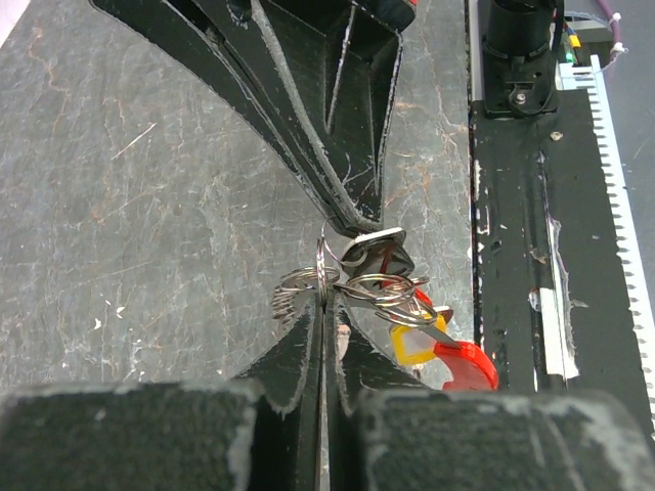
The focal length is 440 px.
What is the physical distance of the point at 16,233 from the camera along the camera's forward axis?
19.82 inches

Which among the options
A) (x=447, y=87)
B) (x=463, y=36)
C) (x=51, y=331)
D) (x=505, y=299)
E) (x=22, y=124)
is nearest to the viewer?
(x=505, y=299)

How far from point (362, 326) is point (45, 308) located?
0.325m

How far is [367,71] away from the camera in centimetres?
17.0

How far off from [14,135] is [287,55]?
1.981 feet

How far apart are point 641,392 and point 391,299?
0.896 feet

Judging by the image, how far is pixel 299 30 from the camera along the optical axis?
155 millimetres

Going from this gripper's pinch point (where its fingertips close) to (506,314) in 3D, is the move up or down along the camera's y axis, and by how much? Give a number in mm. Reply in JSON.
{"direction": "down", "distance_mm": 37}

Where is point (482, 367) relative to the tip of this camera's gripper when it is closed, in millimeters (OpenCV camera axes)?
(57, 25, 10)

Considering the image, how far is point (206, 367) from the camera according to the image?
38.7 cm

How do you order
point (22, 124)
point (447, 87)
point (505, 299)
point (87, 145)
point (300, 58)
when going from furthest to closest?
1. point (22, 124)
2. point (87, 145)
3. point (447, 87)
4. point (505, 299)
5. point (300, 58)

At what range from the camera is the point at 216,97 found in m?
0.544

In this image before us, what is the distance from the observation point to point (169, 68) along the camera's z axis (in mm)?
589

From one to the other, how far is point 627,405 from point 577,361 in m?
0.041

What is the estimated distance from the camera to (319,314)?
12.5cm

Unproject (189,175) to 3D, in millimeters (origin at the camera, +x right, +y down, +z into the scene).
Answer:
(-153, -78, 493)

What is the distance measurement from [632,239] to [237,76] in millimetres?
361

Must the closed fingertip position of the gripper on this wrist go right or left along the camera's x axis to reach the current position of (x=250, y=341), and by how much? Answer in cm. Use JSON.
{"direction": "left", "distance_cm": 6.7}

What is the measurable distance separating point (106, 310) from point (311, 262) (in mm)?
208

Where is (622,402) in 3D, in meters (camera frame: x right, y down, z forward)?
(0.211, 0.112, 0.311)

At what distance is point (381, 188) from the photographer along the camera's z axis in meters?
0.152

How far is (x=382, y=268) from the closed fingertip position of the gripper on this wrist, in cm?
2.3

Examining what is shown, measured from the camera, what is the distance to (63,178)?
0.530 metres

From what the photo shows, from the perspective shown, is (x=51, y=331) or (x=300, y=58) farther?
(x=51, y=331)

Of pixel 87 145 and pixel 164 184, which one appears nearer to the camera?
pixel 164 184

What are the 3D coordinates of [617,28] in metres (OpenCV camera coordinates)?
(0.308, -0.231, 0.464)

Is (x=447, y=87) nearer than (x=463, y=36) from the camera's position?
Yes
